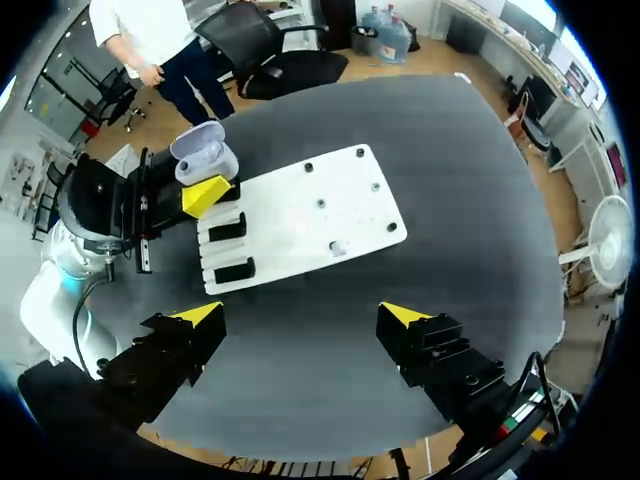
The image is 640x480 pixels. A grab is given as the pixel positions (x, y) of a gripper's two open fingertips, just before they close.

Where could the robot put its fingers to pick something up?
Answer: [[231, 220], [235, 246]]

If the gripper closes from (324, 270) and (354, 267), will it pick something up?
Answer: No

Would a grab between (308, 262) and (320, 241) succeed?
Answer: No

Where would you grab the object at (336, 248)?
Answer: [[325, 252], [353, 250]]

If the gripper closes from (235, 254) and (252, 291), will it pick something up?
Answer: Yes

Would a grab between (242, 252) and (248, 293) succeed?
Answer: Yes

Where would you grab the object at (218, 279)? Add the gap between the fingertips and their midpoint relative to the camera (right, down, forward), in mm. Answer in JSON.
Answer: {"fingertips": [[235, 258], [243, 288]], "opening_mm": 44, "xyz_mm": [-95, 55, 278]}

